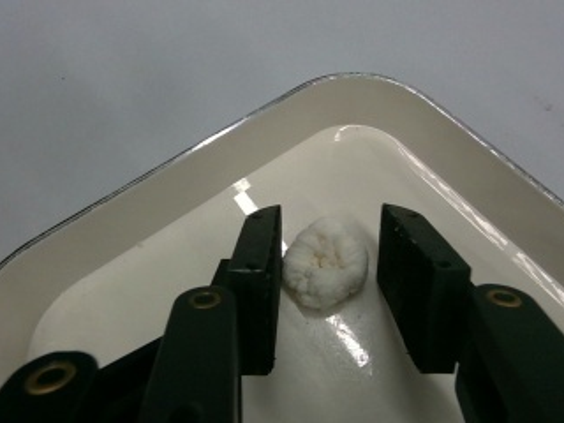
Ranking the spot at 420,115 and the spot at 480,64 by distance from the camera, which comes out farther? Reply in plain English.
Comparing the spot at 480,64 and the spot at 420,115, the more distant object is the spot at 480,64.
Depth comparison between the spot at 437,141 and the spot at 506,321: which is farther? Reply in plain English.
In terms of distance to the camera, between the spot at 437,141 and the spot at 506,321 the larger belongs to the spot at 437,141.
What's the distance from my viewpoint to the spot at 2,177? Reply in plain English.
Relative to the camera, the spot at 2,177 sits at a depth of 14.2cm.
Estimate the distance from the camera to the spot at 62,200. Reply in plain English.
The spot at 62,200 appears at a camera distance of 13.5cm.
